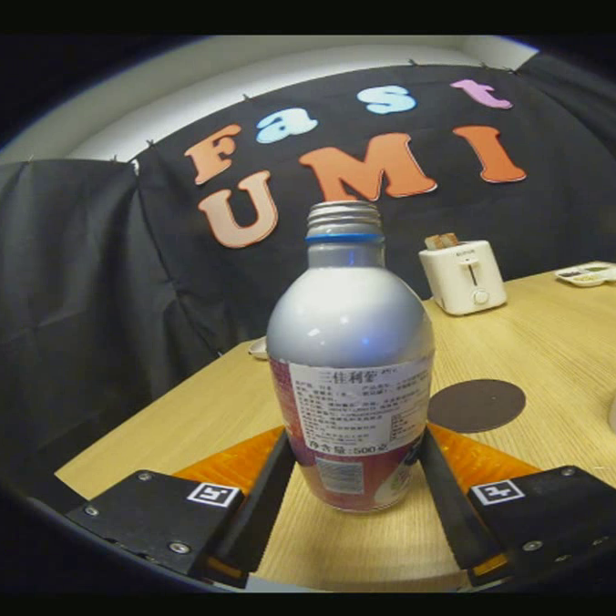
Prompt: Suppose a robot drags the white toaster a little to the right. Relative to the image, is that toward the centre or away from the centre?
Response: away from the centre

Prompt: If the hand sits mid-frame, which side of it, left or right, has less room to spare because of the white toaster?
Response: right

Prompt: Does dragging the round dark brown coaster at 475,406 leftward take it away from the middle of the image?
Response: no

